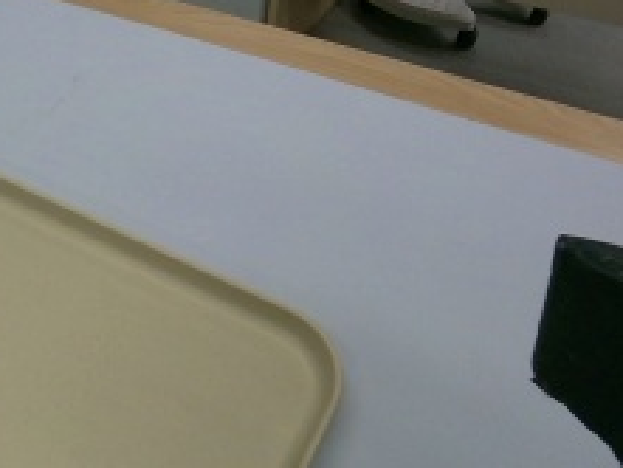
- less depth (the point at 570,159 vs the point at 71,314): point at 71,314
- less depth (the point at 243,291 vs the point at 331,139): point at 243,291
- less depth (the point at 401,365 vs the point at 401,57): point at 401,365
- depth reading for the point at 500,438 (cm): 25.0
